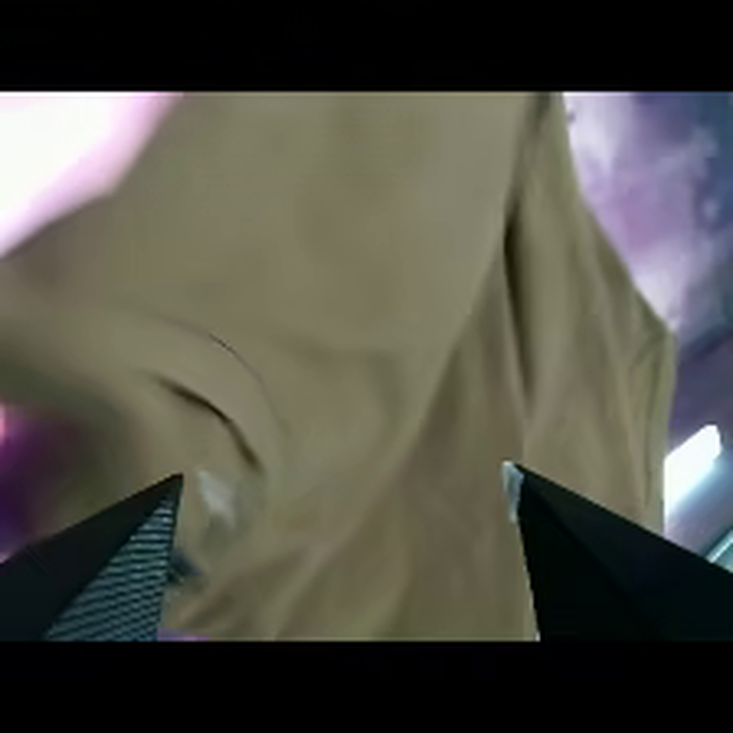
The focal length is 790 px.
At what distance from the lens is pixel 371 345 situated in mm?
410

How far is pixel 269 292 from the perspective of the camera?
0.38 meters

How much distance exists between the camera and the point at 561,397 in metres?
0.51

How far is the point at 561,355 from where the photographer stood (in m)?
0.50

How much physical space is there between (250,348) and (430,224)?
0.13 meters

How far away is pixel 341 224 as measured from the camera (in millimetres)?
397

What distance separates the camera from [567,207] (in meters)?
0.50

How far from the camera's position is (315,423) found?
0.39 meters

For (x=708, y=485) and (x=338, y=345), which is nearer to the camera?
(x=338, y=345)

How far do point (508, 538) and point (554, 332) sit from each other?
0.436ft

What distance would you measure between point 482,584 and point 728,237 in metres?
0.35

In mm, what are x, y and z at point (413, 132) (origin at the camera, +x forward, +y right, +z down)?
(418, 39, -131)

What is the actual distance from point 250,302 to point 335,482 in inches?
4.06

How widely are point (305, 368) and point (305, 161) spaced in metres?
0.10

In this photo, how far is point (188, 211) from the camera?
34.5cm

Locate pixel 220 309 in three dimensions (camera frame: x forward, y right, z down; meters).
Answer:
(0.360, -0.055, -0.032)

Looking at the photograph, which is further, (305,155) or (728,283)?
(728,283)

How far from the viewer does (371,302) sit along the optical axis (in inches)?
16.14

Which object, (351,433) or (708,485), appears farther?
(708,485)

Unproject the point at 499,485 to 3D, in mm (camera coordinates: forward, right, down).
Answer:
(476, 95, 65)

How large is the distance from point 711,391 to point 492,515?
10.03 inches
